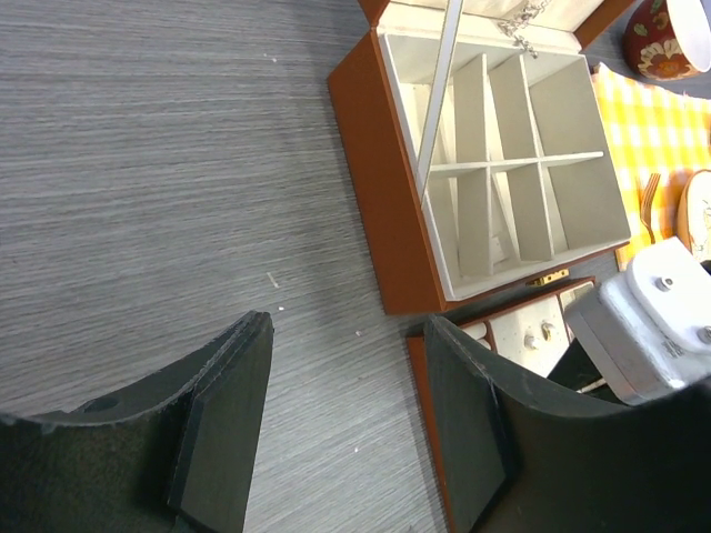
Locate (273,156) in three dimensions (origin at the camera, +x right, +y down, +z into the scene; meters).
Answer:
(-0.052, -0.071, 0.273)

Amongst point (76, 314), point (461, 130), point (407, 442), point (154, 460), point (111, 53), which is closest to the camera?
point (154, 460)

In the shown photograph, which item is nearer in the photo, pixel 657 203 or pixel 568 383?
pixel 568 383

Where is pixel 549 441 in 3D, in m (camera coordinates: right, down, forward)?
(0.025, 0.022, 0.056)

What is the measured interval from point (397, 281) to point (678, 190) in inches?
19.34

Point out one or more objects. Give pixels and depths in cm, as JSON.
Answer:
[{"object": "box", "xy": [372, 189], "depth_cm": 28.4}]

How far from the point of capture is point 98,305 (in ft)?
0.697

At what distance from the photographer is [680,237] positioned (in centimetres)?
53.0

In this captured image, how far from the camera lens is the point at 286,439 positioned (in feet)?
0.827

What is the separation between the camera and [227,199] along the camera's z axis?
0.254 m

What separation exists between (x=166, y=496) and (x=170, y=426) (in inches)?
0.42

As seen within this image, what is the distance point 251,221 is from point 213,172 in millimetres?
35

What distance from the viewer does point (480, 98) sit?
311mm

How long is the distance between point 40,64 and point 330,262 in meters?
0.184

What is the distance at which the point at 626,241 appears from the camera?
1.203ft

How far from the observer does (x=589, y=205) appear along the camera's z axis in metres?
0.391

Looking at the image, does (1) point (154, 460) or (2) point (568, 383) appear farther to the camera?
(2) point (568, 383)

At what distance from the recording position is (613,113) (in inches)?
19.58
